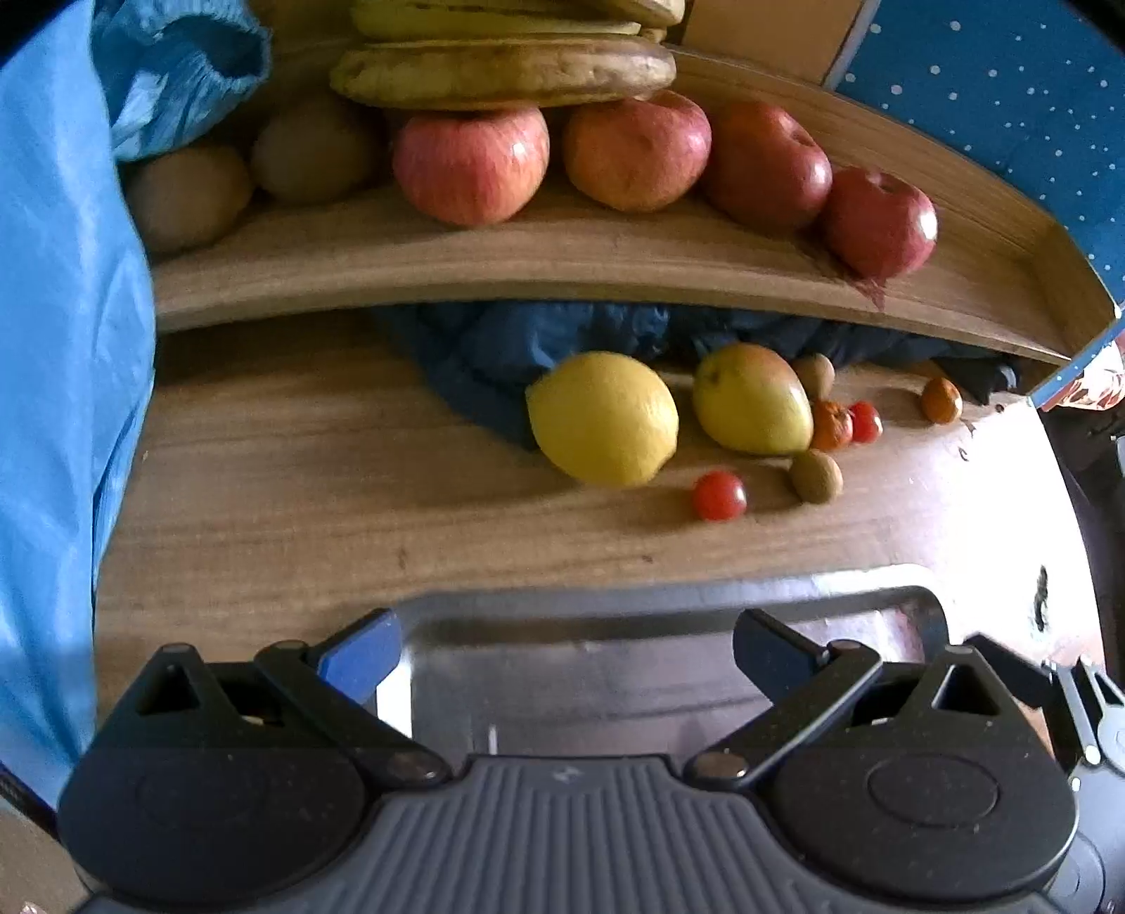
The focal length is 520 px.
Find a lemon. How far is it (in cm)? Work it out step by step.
Position in the image: (603, 414)
Opposite edges: (530, 419), (678, 419)
Size in the image = 678 - 530 = 148 px
Real size: about 6.1 cm
Depth = focal length * real size / size in the image = 520 * 6.1 / 148 = 21.4 cm
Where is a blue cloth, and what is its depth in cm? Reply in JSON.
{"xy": [478, 353], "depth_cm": 22.2}
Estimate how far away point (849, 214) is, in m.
0.209
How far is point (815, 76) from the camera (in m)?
0.201
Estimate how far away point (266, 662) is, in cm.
7.9
